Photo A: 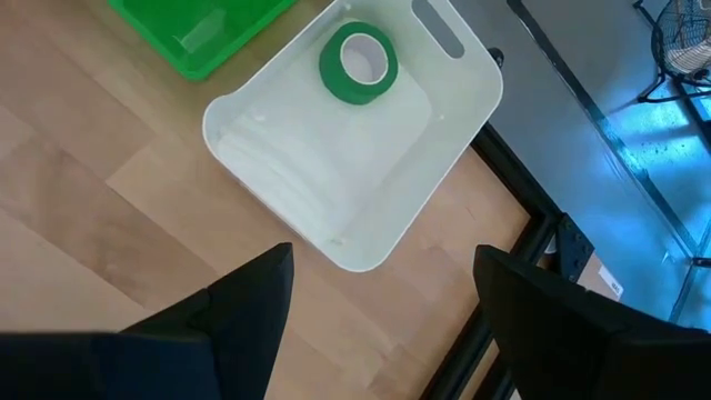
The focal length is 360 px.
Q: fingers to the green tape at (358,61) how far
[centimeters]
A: 22.6cm
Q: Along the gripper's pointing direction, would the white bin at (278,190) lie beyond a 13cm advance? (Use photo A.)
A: yep
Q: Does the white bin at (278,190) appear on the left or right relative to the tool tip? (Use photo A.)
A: left
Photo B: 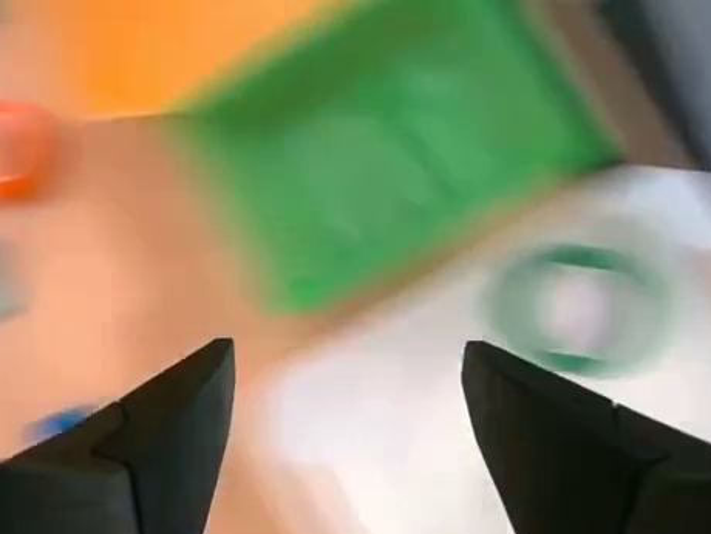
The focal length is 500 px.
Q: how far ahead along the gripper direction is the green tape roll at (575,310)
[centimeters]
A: 13.4cm
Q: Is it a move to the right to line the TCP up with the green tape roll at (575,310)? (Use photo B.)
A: yep
